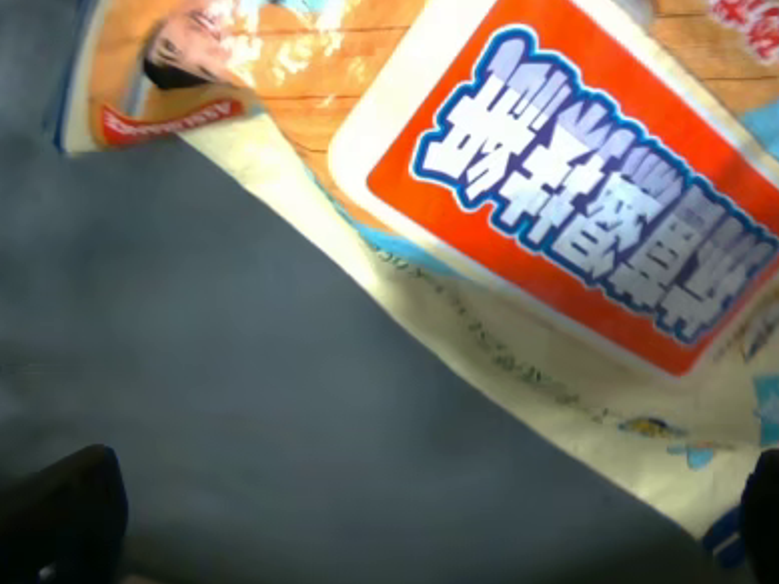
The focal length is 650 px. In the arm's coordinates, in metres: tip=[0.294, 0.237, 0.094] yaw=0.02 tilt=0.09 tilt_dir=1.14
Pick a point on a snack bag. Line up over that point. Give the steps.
Snack bag: at (475, 63)
Where the gripper would land: (413, 284)
Gap right in the image ≈ 0.008 m
Gap up in the image ≈ 0.058 m
Image right, in the arm's axes = (cos(yaw), sin(yaw)) = (cos(0.02), sin(0.02)) = (1.000, 0.020)
Image up, in the arm's axes = (-sin(yaw), cos(yaw)) = (-0.020, 1.000)
Move = gap right * image right + gap up * image up = 0.008 * (1.000, 0.020) + 0.058 * (-0.020, 1.000) = (0.007, 0.058) m
Target = tip + move = (0.294, 0.237) + (0.007, 0.058) = (0.301, 0.295) m
Length of the move = sqrt(0.007^2 + 0.058^2) = 0.058 m
Lined up already (within 0.02 m)? 0.058 >= 0.02, so no
